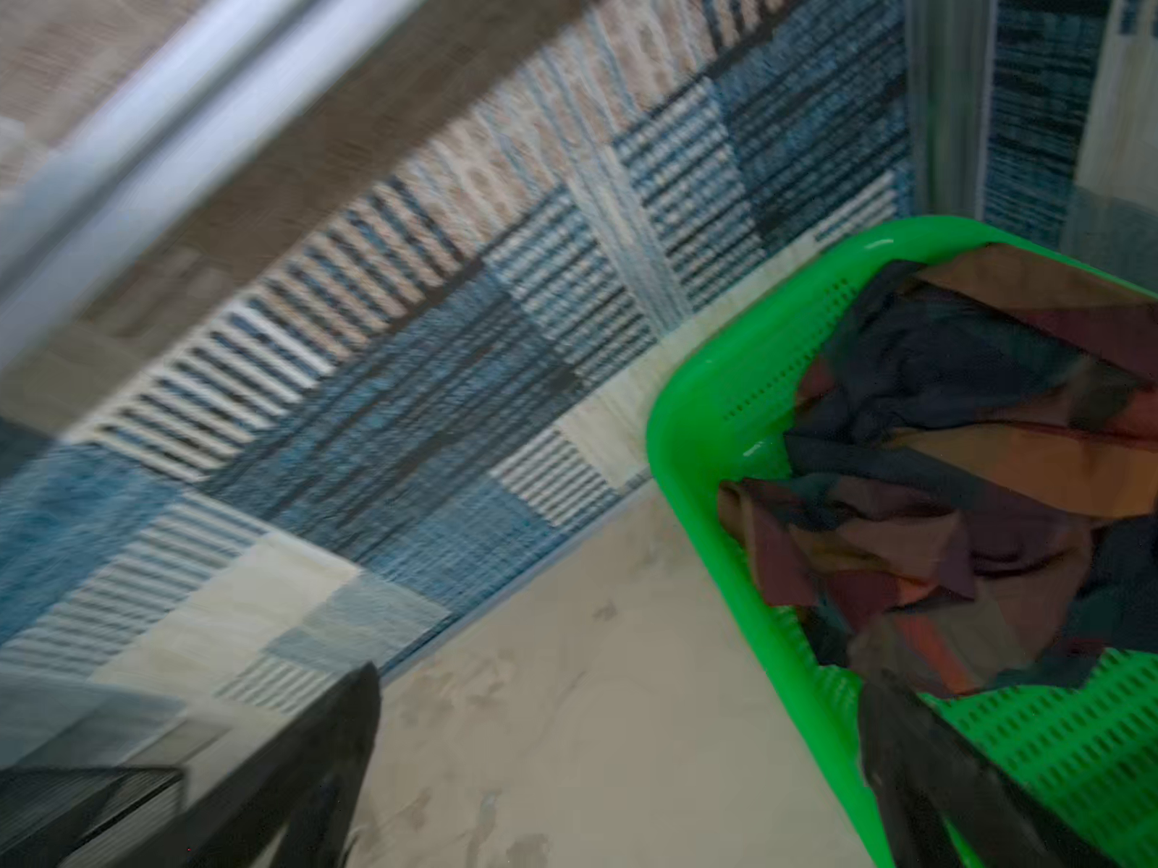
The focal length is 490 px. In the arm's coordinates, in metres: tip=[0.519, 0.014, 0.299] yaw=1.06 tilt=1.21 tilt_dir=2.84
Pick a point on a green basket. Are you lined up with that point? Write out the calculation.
Green basket: pixel (683, 420)
Spot straight below the gripper: (842, 803)
Error right in the image ≈ -0.037 m
Error up in the image ≈ 0.215 m
Image right, in the arm's axes = (cos(yaw), sin(yaw)) = (cos(1.06), sin(1.06)) = (0.489, 0.872)
Image up, in the arm's axes = (-sin(yaw), cos(yaw)) = (-0.872, 0.489)
Move = error right × image right + error up × image up = -0.037 × (0.489, 0.872) + 0.215 × (-0.872, 0.489) = (-0.206, 0.073) m
New position = tip + move = (0.519, 0.014) + (-0.206, 0.073) = (0.313, 0.087) m
Distance to move = √((-0.206)² + 0.073²) = 0.219 m
Lined up (within 0.02 m)? 0.219 ≥ 0.02, so no
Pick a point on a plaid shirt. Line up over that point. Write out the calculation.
Plaid shirt: pixel (986, 465)
Spot straight below the gripper: (842, 803)
Error right in the image ≈ 0.127 m
Error up in the image ≈ 0.135 m
Image right, in the arm's axes = (cos(yaw), sin(yaw)) = (cos(1.06), sin(1.06)) = (0.489, 0.872)
Image up, in the arm's axes = (-sin(yaw), cos(yaw)) = (-0.872, 0.489)
Move = error right × image right + error up × image up = 0.127 × (0.489, 0.872) + 0.135 × (-0.872, 0.489) = (-0.056, 0.177) m
New position = tip + move = (0.519, 0.014) + (-0.056, 0.177) = (0.463, 0.191) m
Distance to move = √((-0.056)² + 0.177²) = 0.186 m
Lined up before the move (within 0.02 m)? 0.186 ≥ 0.02, so no
